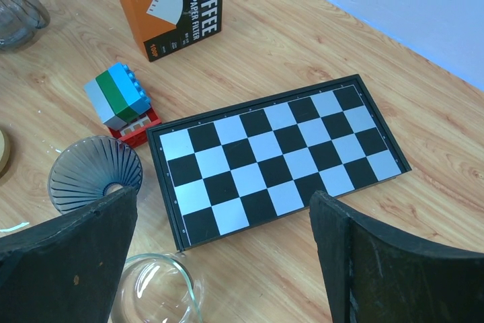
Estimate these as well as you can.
How far the fingers are from the checkerboard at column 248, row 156 (cm)? Use a full sentence. -> Distance from the claw tips to the checkerboard is estimated at 22.0 cm.
